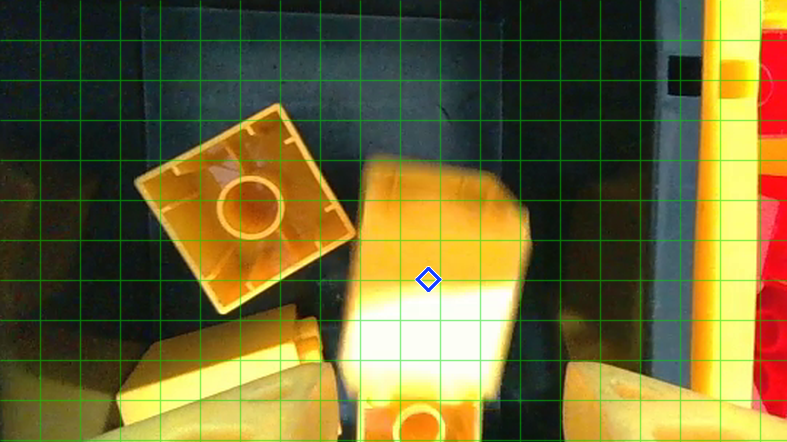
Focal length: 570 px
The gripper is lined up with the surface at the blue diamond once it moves 4 mm to the left and 2 mm up.
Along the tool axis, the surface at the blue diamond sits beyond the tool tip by 28 mm.
